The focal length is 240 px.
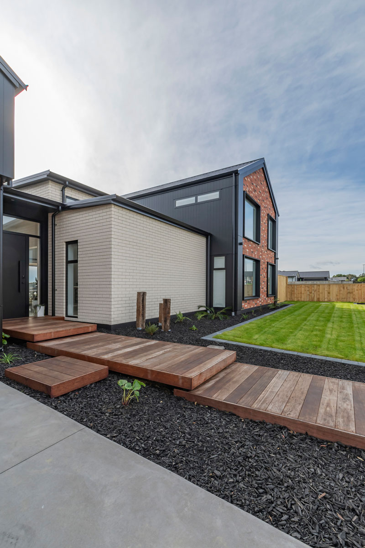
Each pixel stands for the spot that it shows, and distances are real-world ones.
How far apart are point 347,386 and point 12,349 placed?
5364mm

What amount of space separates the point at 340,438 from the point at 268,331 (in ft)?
15.6

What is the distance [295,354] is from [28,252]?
726cm

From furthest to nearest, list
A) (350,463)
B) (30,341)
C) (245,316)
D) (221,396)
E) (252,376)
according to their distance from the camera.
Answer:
(245,316) → (30,341) → (252,376) → (221,396) → (350,463)

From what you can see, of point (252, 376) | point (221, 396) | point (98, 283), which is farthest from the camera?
point (98, 283)

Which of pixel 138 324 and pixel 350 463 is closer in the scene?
pixel 350 463

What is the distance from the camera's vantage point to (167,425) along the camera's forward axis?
2.20 m

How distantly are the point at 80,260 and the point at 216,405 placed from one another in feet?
17.8

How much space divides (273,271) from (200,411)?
14.4 meters

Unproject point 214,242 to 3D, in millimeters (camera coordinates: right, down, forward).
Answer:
(1381, -1361, 10461)

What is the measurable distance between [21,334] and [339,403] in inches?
206

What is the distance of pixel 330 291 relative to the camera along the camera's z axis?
19.6 metres

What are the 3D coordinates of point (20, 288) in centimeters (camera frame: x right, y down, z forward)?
(-444, 41, 657)

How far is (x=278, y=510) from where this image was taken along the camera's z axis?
4.41 feet

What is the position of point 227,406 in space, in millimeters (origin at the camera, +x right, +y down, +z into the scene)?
(454, 1320, 2400)

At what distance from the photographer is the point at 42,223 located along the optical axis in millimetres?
7141

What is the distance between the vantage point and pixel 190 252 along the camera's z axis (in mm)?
9461

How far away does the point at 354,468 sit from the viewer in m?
1.70

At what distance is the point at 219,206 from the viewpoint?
10.3 m

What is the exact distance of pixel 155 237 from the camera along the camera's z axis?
753 centimetres

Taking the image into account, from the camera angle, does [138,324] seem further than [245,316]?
No

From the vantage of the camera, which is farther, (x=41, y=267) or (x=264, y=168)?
(x=264, y=168)

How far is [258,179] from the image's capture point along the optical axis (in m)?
12.2
